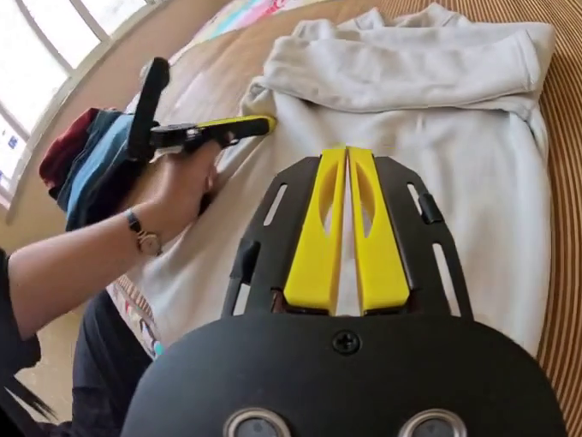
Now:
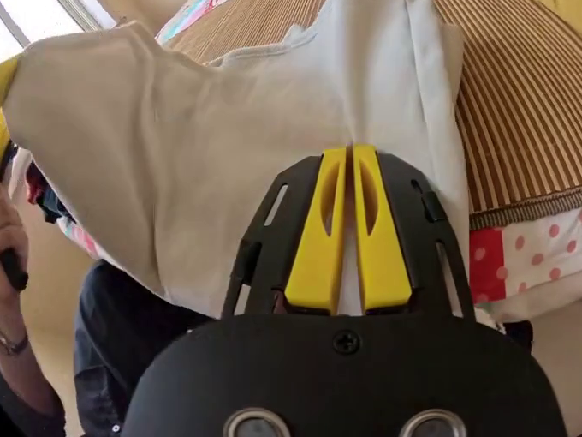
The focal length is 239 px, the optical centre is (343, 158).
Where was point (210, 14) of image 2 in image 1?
[274, 20]
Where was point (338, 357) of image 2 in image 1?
on the gripper
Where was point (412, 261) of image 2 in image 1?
on the gripper
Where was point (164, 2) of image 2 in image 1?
out of view
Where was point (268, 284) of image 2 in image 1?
on the gripper
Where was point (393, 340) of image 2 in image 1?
on the gripper
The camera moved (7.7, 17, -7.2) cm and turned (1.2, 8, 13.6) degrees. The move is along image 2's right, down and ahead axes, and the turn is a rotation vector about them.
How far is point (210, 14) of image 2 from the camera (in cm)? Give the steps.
Same point in image 1: (274, 20)
Lens distortion: too large to triangulate
Depth by eye ≈ 66.2 cm
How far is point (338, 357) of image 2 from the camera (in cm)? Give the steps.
Same point in image 1: it moves with the camera, so can't triangulate
Depth by eye ≈ 4.1 cm
